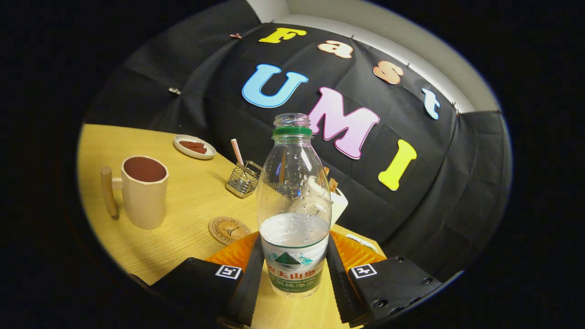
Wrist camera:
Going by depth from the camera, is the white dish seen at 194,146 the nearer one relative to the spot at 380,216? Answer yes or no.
Yes.
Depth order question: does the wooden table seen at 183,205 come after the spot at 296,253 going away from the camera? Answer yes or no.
Yes.
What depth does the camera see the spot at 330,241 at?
0.116 m.
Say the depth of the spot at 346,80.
0.625 m.
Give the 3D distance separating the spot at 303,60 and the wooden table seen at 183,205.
0.942 m.
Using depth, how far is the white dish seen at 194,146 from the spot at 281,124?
0.611 m.
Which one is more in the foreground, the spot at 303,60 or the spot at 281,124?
The spot at 281,124.
